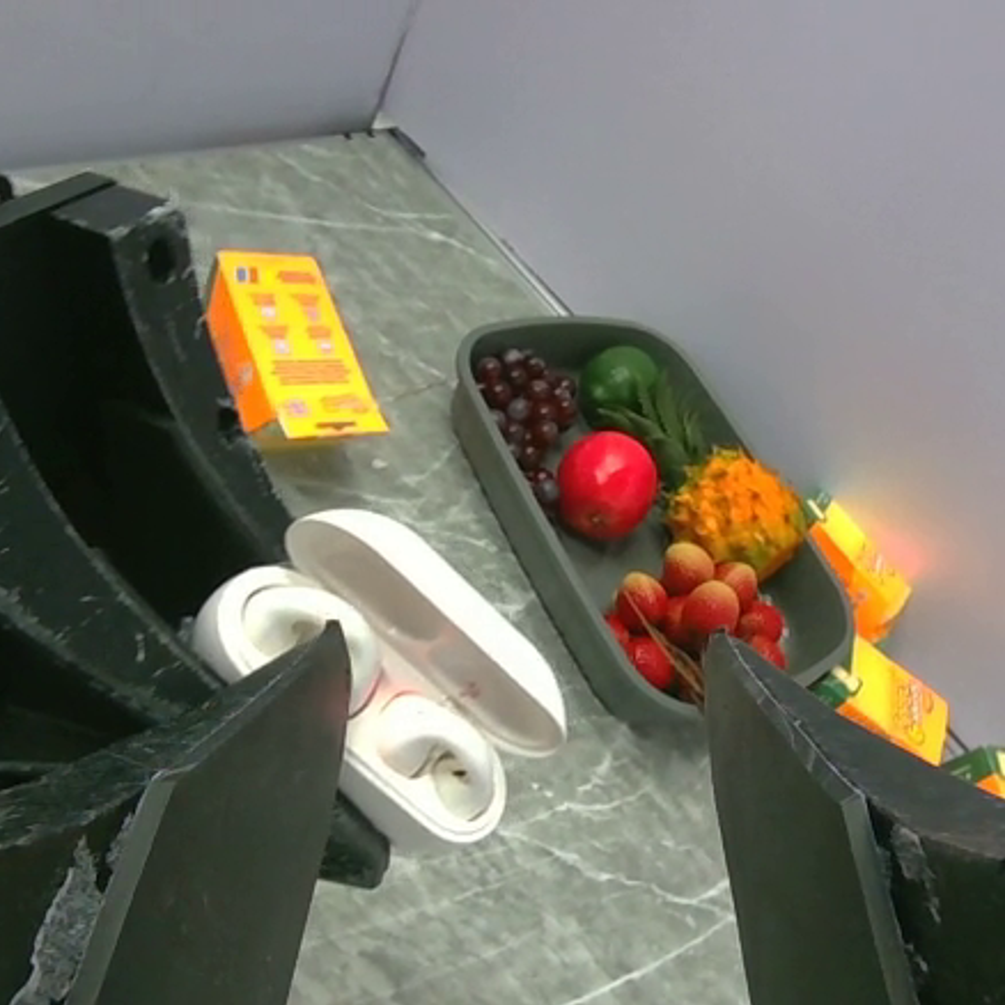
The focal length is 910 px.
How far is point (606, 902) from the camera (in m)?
0.56
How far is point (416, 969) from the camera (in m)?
0.48
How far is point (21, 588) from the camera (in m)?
0.13
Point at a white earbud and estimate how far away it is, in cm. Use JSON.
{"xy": [427, 739], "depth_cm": 16.3}
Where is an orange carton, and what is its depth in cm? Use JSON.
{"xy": [290, 365], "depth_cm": 58.3}
